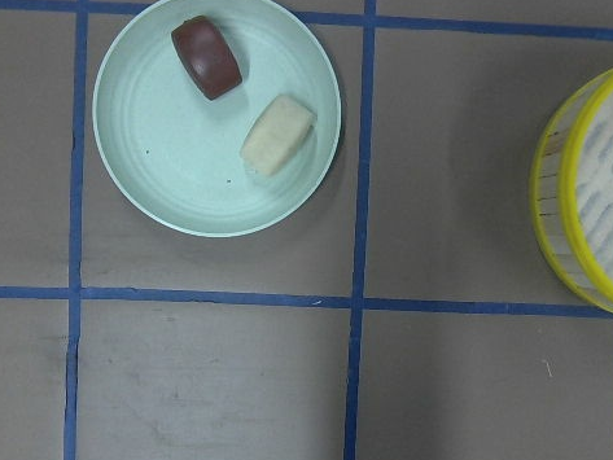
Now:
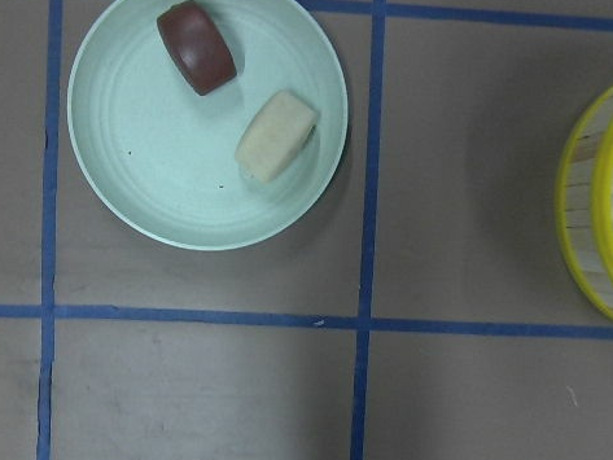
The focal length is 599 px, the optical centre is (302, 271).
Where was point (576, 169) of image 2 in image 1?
[547, 162]
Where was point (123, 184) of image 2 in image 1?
[142, 179]
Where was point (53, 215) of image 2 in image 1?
[80, 207]
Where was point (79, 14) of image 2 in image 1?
[103, 29]
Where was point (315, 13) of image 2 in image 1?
[312, 26]
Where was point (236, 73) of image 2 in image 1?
[242, 79]
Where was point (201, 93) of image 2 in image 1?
[211, 98]
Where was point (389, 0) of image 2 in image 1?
[378, 13]
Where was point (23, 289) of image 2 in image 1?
[53, 273]
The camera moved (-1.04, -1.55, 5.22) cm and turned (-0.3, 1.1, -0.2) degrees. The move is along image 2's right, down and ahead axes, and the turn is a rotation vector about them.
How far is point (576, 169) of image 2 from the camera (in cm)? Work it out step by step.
Same point in image 1: (547, 162)
Lens distortion: small
Corrected for the turn = (547, 162) rotated by (0.3, -1.1, 0.2) degrees = (534, 160)
Disparity in x = 534 - 576 = -42 px
Pixels from centre = 534 - 302 = 232 px
Depth = (focal length · move right - pixels from centre · move ahead) / disparity = (599 · (-1.04) - 232 · 5.22) / (-42) = (-622.96 - 1211.04) / (-42) = -1834 / (-42) = 43.7 cm
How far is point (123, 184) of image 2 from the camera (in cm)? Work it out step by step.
Same point in image 1: (142, 179)
Lens distortion: small
Corrected for the turn = (142, 179) rotated by (0.3, -1.1, 0.2) degrees = (130, 175)
Disparity in y = 175 - 184 = -9 px, too small to triangulate
Depth ≈ 44.3 cm
